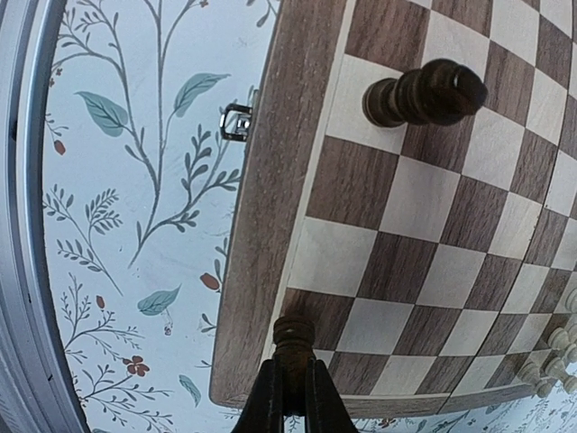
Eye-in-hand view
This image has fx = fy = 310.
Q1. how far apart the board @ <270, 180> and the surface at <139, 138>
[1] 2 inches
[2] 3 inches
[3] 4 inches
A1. 2

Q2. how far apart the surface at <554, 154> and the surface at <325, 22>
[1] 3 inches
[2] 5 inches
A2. 2

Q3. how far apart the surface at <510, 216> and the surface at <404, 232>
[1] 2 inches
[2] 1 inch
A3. 1

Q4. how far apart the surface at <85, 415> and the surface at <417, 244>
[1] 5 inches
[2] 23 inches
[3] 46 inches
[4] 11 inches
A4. 4

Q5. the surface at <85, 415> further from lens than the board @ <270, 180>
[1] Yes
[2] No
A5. 1

